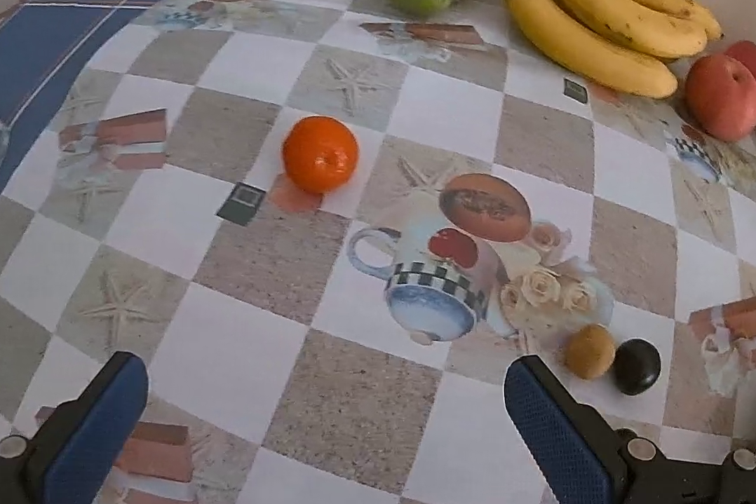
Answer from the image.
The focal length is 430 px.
Would you mind estimating how wide the orange seen at (320, 148) is? I need it in inches. -> Approximately 1.5 inches
How far from the camera would you say the small brown fruit seen at (589, 354) is? I need it in inches. -> Approximately 6.6 inches
